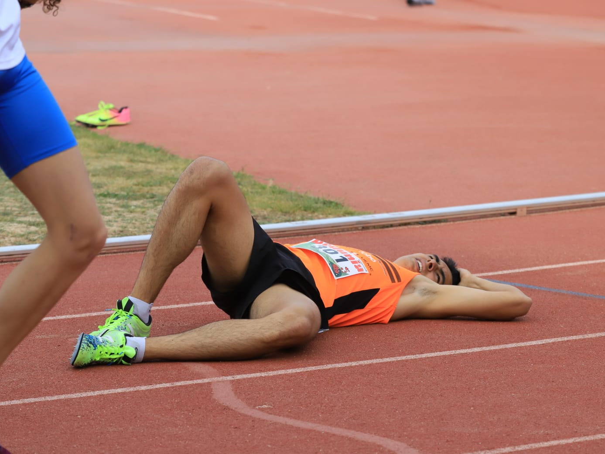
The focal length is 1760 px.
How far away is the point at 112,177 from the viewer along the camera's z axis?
16.8 metres

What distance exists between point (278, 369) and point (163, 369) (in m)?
0.47

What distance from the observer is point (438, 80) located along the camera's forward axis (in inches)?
1192

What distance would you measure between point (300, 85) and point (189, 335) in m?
22.1

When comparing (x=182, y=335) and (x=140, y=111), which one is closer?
(x=182, y=335)

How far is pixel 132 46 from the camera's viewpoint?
39508 millimetres

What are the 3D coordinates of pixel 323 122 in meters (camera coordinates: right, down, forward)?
(0.27, -1.38, 23.10)

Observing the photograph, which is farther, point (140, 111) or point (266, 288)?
point (140, 111)

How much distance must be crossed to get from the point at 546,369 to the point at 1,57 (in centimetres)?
348

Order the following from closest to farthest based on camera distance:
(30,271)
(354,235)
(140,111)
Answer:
(30,271), (354,235), (140,111)

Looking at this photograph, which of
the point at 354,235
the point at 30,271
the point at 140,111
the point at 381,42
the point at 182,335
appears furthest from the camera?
the point at 381,42

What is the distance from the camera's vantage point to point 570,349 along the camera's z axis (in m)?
7.93

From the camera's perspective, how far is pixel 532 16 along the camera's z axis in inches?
1997

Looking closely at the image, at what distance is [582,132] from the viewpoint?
21757 mm

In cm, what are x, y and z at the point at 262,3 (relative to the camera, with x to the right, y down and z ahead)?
(-125, -705, 5556)

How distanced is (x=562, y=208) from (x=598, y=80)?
16593mm

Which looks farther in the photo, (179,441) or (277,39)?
(277,39)

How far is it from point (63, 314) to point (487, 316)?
7.10 feet

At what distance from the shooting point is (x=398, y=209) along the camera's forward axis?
48.4ft

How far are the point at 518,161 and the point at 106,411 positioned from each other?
12445 millimetres

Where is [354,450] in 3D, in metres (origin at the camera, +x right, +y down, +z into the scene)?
(0.17, 0.73, 5.77)

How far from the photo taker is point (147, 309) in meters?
7.56

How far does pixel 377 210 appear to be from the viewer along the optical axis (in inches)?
580
